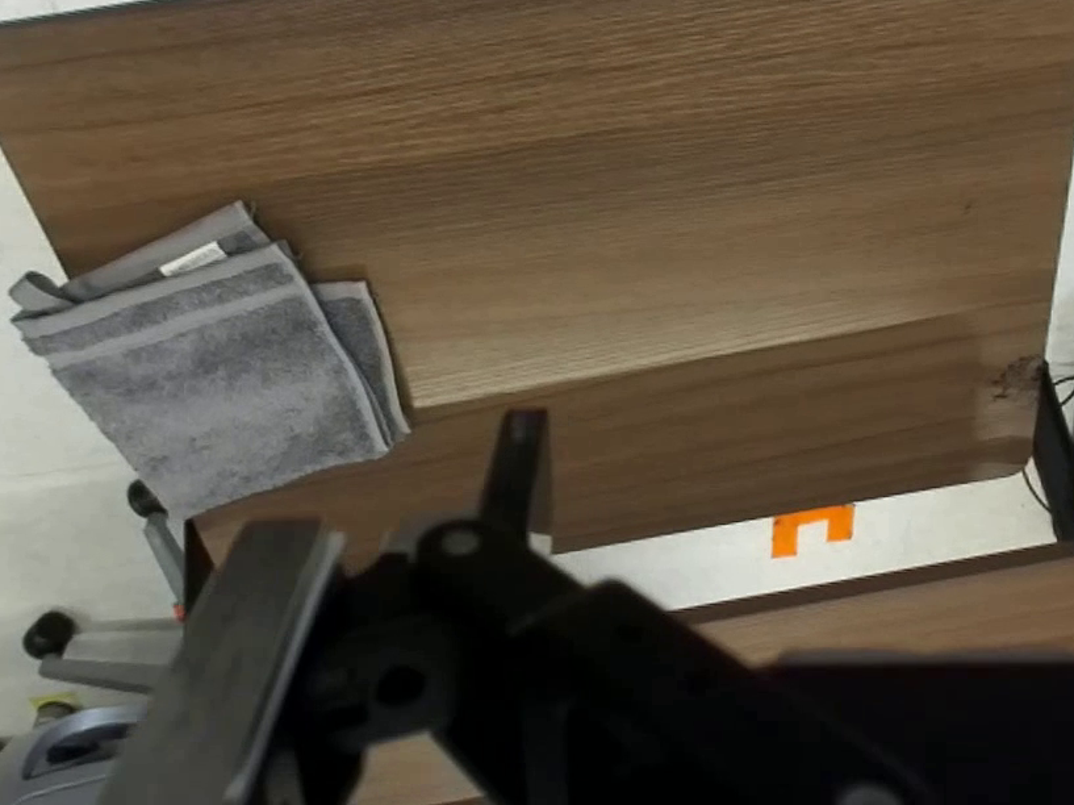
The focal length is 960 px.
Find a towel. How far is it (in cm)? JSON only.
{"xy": [218, 372], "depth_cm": 57.9}
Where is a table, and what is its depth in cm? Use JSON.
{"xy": [627, 146], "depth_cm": 55.0}
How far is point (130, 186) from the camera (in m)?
0.527
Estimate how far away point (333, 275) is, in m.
0.571
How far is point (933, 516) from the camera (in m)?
1.484
